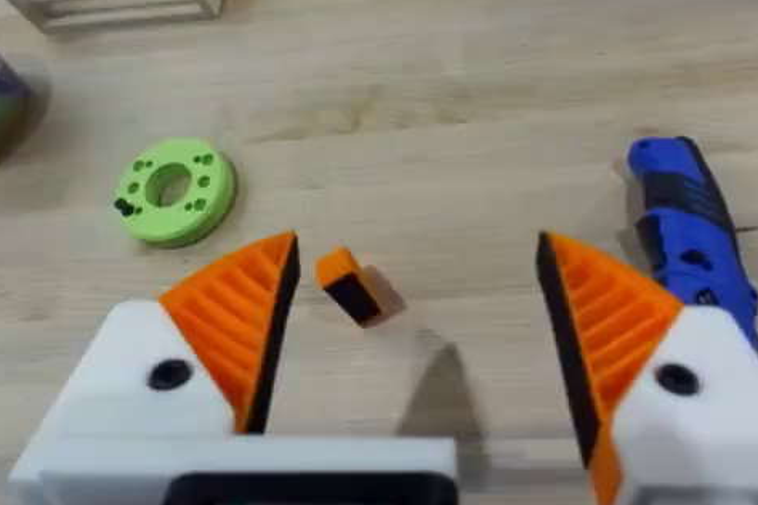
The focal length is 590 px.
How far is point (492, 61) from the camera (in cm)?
46.6
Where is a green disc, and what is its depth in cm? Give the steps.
Pixel: (175, 188)
Edge pixels: (133, 234), (217, 150)
Span in pixels = √((217 − 133)² + (234 − 150)²) = 119 px
True span ≈ 8.6 cm
Depth = focal length × true span ÷ span in pixels = 590 × 8.6 ÷ 119 = 42.6 cm
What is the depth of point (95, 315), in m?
0.427
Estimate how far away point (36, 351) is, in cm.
42.2
